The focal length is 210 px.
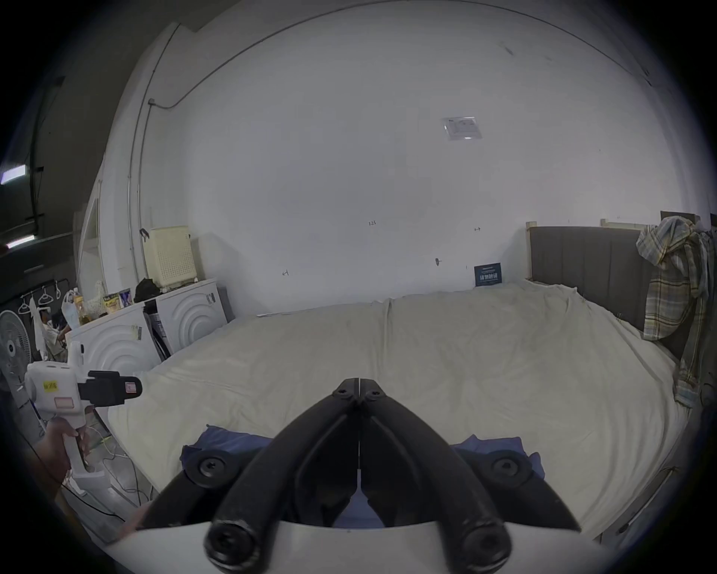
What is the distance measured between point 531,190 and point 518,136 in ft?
1.215

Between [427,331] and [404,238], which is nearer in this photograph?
[427,331]

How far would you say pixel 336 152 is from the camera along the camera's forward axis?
1148mm

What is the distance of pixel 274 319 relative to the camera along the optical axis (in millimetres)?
1224

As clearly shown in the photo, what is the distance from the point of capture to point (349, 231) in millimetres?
1250

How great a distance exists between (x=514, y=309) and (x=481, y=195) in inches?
28.43

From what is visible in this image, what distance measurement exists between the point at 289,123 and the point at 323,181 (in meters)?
0.555

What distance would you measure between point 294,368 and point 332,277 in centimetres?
77.7

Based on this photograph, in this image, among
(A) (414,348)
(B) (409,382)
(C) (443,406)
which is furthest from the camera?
(A) (414,348)

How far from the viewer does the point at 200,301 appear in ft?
4.074

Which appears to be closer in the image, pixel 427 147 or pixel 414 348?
pixel 414 348

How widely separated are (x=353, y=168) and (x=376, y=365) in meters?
1.101

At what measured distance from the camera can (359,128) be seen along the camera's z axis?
42.48 inches

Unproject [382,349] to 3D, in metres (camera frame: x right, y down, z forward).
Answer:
(0.079, 0.201, 0.661)

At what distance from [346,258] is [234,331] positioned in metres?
0.813

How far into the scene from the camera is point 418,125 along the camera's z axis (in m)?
1.004

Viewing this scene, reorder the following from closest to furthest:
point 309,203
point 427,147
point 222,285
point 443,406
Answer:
point 443,406 → point 427,147 → point 309,203 → point 222,285

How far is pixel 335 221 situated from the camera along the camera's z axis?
4.117 feet

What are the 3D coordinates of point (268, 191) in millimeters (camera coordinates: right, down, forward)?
(-626, -665, 1297)

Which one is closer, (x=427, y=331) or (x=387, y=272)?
(x=427, y=331)

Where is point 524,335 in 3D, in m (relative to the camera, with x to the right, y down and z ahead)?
(0.505, 0.147, 0.509)

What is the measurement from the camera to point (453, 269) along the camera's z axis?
1.169 metres

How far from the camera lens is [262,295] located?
149.5 centimetres
